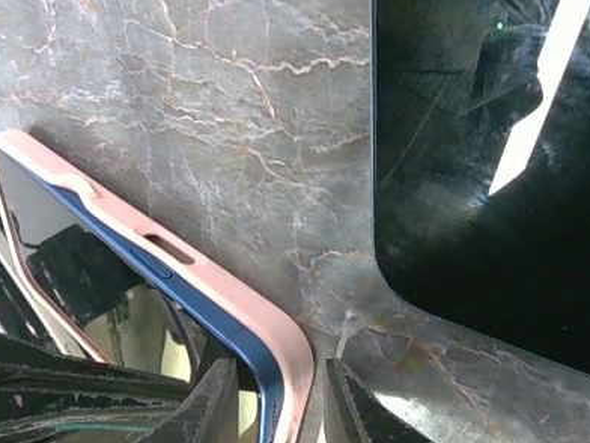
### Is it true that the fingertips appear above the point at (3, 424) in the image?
Yes

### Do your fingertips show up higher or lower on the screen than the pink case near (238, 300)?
Lower

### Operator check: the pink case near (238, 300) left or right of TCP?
Left

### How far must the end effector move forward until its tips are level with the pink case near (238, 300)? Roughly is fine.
About 2 centimetres

